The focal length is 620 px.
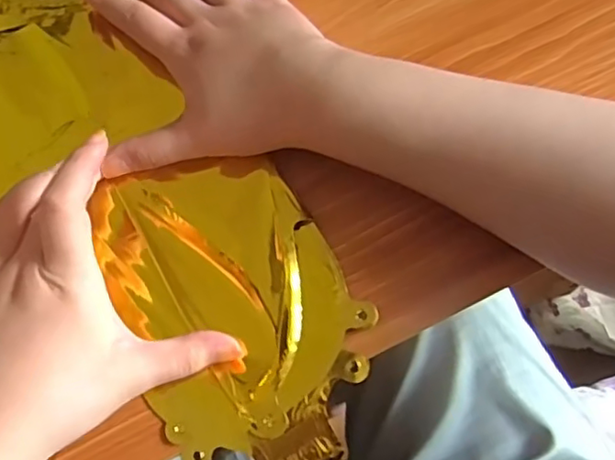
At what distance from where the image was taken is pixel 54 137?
0.355 meters

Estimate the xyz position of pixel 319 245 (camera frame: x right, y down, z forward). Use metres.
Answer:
(0.006, 0.008, 0.338)

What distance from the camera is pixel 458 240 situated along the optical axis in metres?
0.322

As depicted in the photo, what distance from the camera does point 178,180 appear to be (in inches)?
13.91

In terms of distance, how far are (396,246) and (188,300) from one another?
11.6 cm

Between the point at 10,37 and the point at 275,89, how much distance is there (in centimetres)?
18.9

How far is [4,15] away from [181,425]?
276 mm

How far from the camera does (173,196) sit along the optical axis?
34.7 centimetres

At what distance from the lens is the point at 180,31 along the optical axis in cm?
34.7

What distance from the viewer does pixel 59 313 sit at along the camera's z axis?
0.283 m

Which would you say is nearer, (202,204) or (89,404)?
(89,404)

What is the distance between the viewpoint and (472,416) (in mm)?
504

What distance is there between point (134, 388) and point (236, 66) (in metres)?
0.172

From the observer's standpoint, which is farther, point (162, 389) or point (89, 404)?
point (162, 389)

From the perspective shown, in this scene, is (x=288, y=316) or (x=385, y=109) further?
(x=288, y=316)

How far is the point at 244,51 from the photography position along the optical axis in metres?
0.326

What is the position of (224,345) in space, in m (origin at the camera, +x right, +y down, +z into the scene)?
(-0.043, 0.059, 0.316)

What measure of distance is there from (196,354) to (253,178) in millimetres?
103

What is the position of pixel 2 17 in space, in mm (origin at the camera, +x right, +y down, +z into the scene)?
(-193, -135, 381)

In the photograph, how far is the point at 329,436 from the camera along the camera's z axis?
0.322 m

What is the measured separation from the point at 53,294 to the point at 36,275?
13 mm
